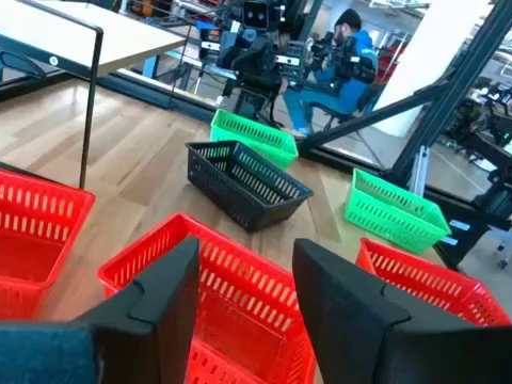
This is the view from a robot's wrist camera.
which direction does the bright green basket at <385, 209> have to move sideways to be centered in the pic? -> Left
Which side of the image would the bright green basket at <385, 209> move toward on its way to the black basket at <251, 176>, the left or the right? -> Left
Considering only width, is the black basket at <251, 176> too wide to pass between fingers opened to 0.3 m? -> No
